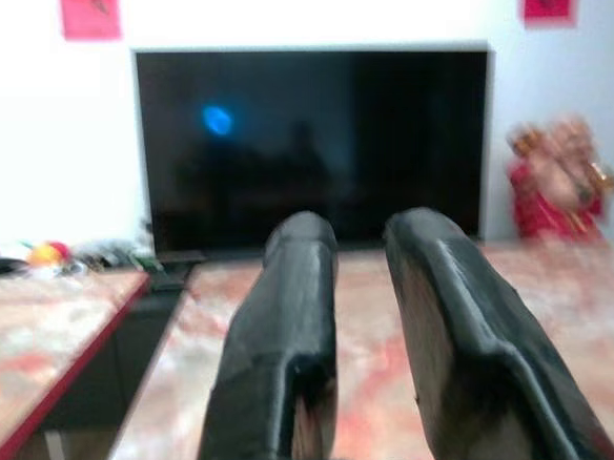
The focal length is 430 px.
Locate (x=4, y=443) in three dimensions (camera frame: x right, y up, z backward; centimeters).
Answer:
(-30.0, -21.3, -41.6)

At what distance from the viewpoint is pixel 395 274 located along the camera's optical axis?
0.090 metres

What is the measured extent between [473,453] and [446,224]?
1.59 inches

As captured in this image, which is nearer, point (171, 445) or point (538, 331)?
point (538, 331)

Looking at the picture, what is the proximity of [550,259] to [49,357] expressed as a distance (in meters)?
1.026

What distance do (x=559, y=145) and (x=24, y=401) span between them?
4.163 ft

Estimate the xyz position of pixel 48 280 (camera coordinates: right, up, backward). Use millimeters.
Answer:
(-562, -111, -912)

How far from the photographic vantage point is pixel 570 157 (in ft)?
3.712

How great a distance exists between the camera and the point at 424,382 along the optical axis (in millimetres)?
74

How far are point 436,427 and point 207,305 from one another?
0.728m

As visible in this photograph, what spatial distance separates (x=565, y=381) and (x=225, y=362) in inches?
2.07

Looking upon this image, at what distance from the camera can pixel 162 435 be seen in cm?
39.5

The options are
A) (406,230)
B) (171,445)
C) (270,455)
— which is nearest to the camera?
(270,455)

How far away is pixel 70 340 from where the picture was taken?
0.639m

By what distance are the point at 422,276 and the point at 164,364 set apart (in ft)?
1.762

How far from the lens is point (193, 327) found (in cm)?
66.5

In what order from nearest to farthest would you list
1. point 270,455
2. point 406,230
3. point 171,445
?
point 270,455
point 406,230
point 171,445

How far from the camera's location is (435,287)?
2.61 inches

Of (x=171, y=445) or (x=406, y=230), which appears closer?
(x=406, y=230)

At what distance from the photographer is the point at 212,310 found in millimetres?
740

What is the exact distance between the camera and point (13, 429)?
43.3 cm

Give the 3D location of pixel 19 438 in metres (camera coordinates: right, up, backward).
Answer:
(-0.301, -0.218, -0.438)

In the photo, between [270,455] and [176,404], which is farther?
[176,404]
